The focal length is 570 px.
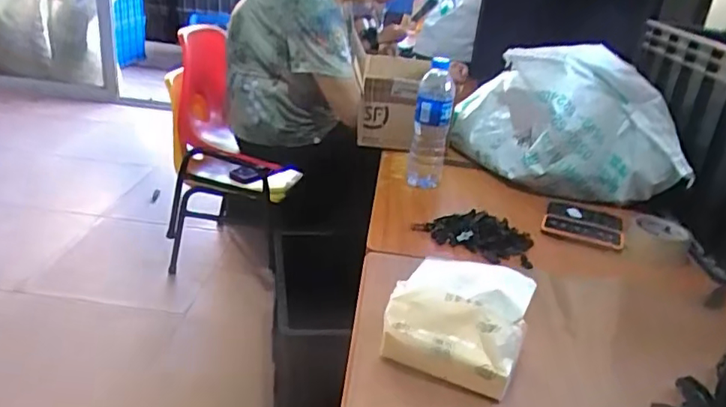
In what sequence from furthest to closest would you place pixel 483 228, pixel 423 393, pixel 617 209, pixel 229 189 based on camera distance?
pixel 229 189 → pixel 617 209 → pixel 483 228 → pixel 423 393

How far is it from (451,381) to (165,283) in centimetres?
149.6

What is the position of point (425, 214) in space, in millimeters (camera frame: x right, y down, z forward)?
(107, 19, 972)

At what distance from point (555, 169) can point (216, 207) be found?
1.087m

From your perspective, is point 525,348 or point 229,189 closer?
point 525,348

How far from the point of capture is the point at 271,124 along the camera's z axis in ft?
5.364

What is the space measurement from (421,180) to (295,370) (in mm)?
482

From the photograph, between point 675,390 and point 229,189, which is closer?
point 675,390

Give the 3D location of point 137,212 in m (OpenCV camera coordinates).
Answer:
(-0.903, 0.036, 2.289)

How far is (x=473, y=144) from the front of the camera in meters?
1.279

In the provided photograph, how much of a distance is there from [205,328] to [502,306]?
4.253 feet

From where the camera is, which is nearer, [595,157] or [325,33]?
[595,157]

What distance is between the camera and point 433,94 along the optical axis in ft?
3.631

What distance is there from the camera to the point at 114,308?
5.595 ft

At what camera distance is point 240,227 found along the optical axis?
1990 millimetres

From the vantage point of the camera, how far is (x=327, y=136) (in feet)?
5.474

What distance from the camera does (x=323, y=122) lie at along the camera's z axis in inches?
65.57

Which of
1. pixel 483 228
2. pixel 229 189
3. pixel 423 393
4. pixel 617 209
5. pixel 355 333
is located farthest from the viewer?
pixel 229 189

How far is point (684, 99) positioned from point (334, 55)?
87.7 centimetres

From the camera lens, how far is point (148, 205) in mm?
2295

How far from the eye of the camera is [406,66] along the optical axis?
156.0 cm

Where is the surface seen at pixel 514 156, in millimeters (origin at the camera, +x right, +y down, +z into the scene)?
(324, -101, 1212)

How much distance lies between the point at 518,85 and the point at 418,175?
0.425 metres
